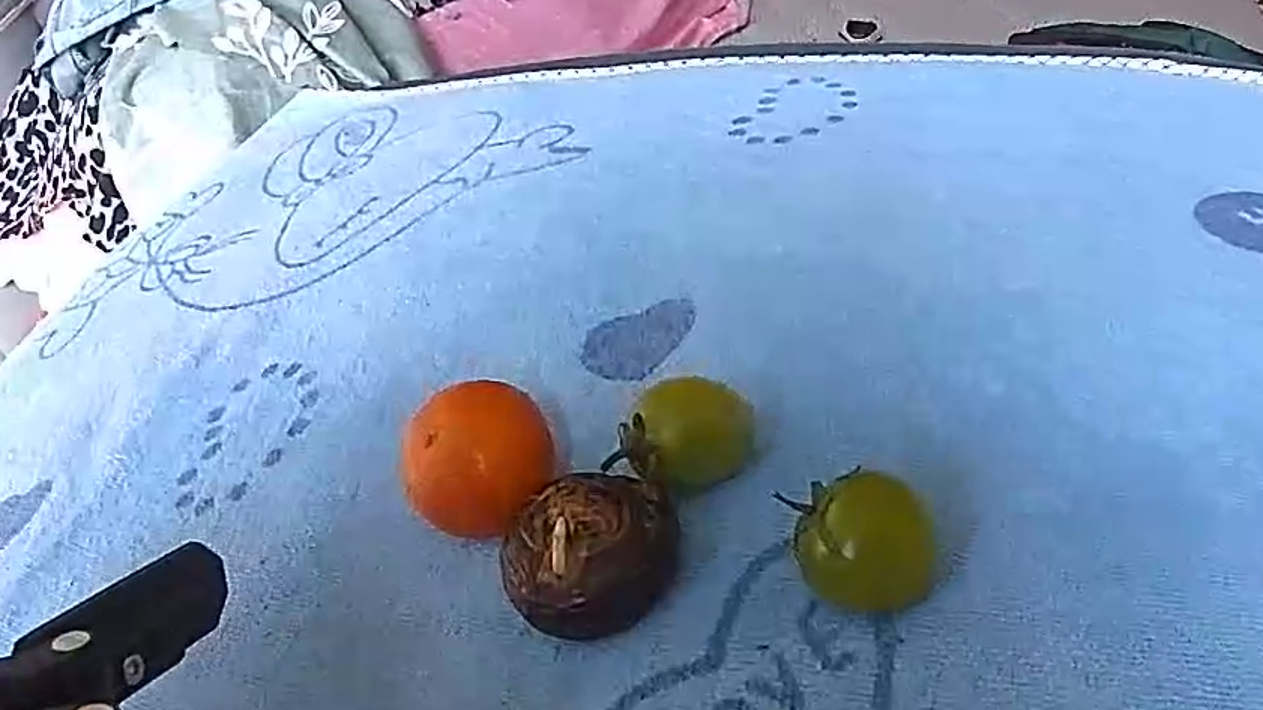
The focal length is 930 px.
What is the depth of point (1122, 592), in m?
0.19
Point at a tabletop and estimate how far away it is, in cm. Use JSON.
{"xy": [1044, 437], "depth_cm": 22.2}
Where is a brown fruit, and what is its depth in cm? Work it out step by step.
Position in the image: (589, 553)
Edge pixels: (500, 556), (678, 556)
Apparent size = 678 - 500 = 178 px
Physical size ≈ 3.9 cm
Depth = focal length × physical size / apparent size = 930 × 3.9 / 178 = 20.4 cm
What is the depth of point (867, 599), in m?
0.19
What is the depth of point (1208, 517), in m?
0.20
